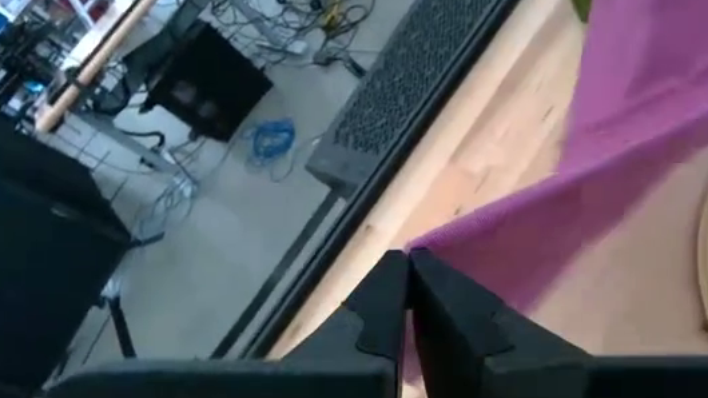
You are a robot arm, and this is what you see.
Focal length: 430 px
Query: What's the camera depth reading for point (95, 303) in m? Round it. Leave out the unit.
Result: 2.46
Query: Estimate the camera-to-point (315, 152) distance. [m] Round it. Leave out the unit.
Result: 0.89
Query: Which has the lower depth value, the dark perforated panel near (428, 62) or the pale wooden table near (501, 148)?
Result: pale wooden table
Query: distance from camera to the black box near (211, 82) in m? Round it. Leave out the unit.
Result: 2.39
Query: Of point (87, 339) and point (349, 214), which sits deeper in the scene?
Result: point (87, 339)
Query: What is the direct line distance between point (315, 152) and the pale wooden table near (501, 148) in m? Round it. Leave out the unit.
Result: 0.51
